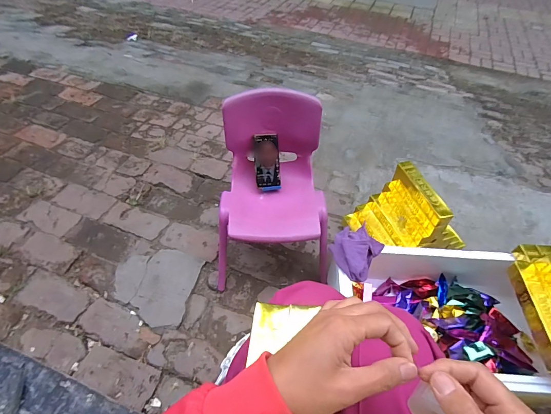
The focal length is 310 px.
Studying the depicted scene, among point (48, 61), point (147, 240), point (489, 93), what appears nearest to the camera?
point (147, 240)

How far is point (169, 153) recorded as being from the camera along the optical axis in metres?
1.301

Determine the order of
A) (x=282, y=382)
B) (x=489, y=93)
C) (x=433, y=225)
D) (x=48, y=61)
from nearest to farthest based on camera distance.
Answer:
(x=282, y=382)
(x=433, y=225)
(x=48, y=61)
(x=489, y=93)

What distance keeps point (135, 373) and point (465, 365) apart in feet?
2.718

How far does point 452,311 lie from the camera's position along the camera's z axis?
79.5cm

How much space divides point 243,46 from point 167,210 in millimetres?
1632

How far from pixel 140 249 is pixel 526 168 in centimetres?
159.0

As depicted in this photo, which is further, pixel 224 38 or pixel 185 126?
pixel 224 38

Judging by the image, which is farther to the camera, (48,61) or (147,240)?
(48,61)

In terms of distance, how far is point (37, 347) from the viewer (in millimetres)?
833

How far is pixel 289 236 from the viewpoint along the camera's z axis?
2.657ft

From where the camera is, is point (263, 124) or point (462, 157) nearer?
point (263, 124)

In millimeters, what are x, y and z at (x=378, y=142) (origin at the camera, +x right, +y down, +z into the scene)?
(462, -292, 1380)

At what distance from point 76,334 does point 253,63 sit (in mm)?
1744

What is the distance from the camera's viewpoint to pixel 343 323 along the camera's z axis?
0.247 m

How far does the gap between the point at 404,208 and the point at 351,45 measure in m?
2.063

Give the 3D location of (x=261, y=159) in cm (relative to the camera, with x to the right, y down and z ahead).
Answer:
(-4.1, -13.7, 88.8)

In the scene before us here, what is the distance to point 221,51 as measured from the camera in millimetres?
2163

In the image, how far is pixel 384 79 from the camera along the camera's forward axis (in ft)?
6.582

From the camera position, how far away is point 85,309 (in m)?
0.910

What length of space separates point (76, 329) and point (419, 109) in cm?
180.0

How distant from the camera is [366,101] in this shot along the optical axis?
1711mm

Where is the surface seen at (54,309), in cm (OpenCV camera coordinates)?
(-64.9, 30.2, 90.3)
